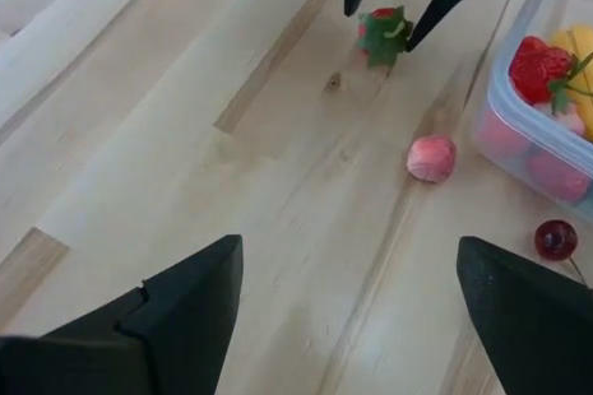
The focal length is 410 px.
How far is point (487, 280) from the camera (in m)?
0.091
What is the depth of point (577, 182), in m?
0.233
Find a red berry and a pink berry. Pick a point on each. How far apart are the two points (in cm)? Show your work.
Red berry: at (556, 236), depth ≈ 22.9 cm
Pink berry: at (431, 156), depth ≈ 23.5 cm
Offset in the image plane ≈ 8.2 cm
Depth offset = 23.5 - 22.9 = 0.6 cm
Straight-line distance = √(offset in the image plane² + depth offset²) = √(8.2² + 0.6²) = 8.2 cm
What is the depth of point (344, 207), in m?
0.238
